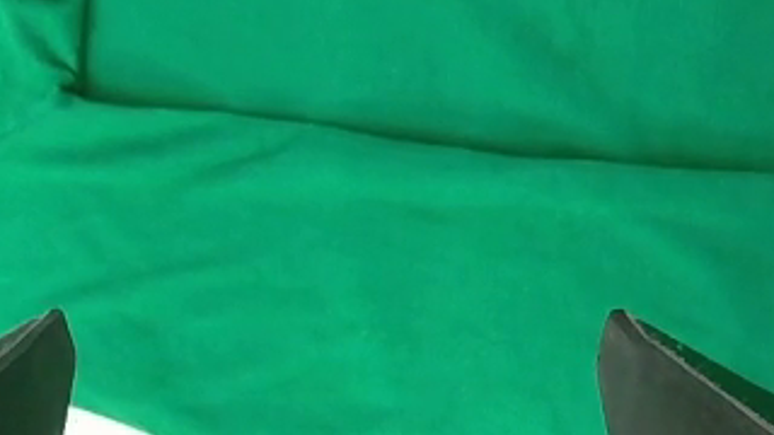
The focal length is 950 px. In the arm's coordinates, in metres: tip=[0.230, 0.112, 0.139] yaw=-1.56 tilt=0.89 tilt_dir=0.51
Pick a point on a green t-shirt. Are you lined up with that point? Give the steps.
Green t-shirt: pixel (330, 13)
Going straight down, the gripper lands at: (567, 239)
Gap right in the image ≈ -0.072 m
Gap up in the image ≈ 0.064 m
Image right, in the arm's axes = (cos(yaw), sin(yaw)) = (cos(-1.56), sin(-1.56)) = (0.011, -1.000)
Image up, in the arm's axes = (-sin(yaw), cos(yaw)) = (1.000, 0.011)
Move = gap right × image right + gap up × image up = -0.072 × (0.011, -1.000) + 0.064 × (1.000, 0.011) = (0.063, 0.073) m
Target = tip + move = (0.230, 0.112) + (0.063, 0.073) = (0.293, 0.185) m
Length of the move = √(0.063² + 0.073²) = 0.096 m
Lined up (within 0.02 m)? 0.096 ≥ 0.02, so no
